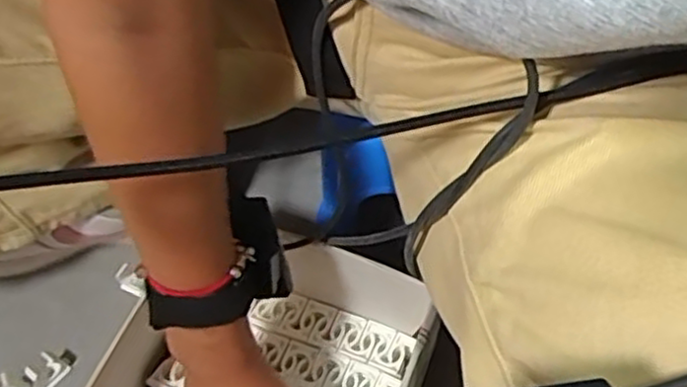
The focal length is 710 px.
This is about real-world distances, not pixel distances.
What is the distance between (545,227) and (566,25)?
0.097 m

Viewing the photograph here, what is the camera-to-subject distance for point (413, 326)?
552 millimetres

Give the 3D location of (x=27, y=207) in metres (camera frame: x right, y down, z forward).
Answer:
(-0.223, 0.013, 0.550)

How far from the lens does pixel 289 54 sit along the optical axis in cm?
42.1

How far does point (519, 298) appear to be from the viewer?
307 mm

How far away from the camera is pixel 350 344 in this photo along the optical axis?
572mm

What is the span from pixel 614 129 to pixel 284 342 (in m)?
0.362

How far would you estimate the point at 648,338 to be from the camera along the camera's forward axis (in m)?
0.243

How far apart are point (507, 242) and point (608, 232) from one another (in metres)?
0.053

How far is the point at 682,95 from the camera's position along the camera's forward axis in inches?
11.79

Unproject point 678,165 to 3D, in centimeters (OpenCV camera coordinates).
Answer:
(13.6, -1.1, 27.0)

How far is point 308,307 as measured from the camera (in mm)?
592

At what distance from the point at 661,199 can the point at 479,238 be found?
0.304 feet

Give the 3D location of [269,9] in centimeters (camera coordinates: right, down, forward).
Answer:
(-3.6, -9.7, 40.0)

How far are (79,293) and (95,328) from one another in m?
0.035

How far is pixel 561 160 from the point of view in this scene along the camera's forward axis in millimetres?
304

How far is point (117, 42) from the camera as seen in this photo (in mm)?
320
